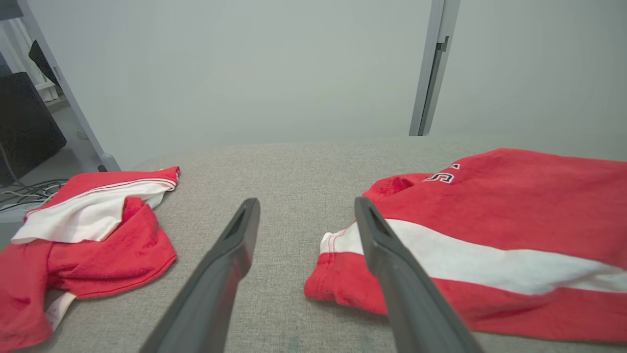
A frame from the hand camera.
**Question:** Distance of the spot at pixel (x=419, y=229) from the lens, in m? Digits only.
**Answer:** 0.175

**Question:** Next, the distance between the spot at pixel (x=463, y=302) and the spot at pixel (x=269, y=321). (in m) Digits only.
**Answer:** 0.131

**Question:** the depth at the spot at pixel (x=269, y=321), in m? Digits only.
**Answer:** 0.172

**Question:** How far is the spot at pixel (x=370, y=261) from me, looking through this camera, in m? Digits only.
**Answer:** 0.083

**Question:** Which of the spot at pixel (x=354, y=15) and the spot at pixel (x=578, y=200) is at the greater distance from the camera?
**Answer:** spot at pixel (x=354, y=15)

